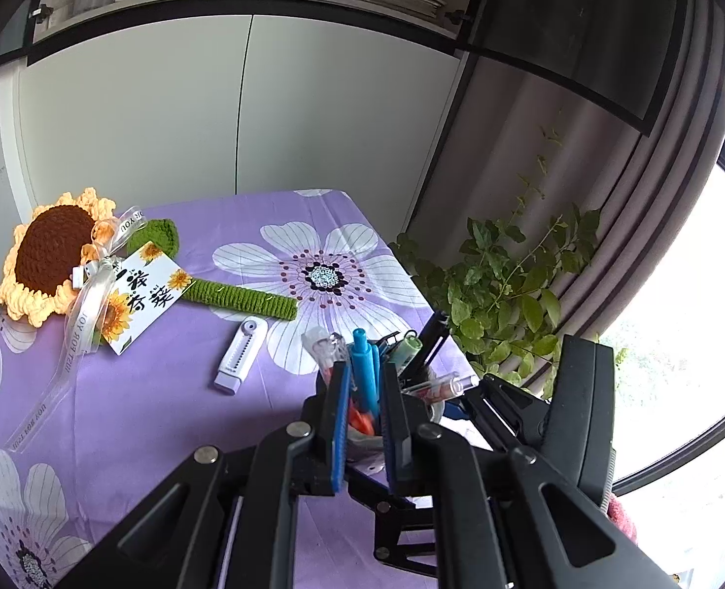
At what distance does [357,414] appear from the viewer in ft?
0.45

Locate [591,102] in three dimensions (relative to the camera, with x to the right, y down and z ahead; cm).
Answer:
(46.6, -39.6, 38.9)

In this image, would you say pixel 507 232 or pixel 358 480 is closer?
pixel 358 480

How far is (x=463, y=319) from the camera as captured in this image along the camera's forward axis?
1.685 ft

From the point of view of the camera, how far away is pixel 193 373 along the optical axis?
23.0 centimetres

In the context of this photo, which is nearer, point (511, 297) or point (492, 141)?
point (511, 297)

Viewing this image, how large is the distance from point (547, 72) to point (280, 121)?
1.911 ft

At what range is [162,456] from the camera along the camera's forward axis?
0.564 feet

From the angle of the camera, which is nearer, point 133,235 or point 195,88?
point 133,235

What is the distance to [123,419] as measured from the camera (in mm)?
178

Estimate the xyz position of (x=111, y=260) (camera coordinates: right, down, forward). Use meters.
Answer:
(-0.264, -0.036, 0.236)

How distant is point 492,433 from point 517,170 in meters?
0.67

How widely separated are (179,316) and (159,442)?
0.425ft

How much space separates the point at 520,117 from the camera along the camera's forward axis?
56.2 centimetres

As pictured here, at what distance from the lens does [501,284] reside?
1.752ft

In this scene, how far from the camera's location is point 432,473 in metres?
0.07

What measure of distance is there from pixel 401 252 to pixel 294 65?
484 millimetres
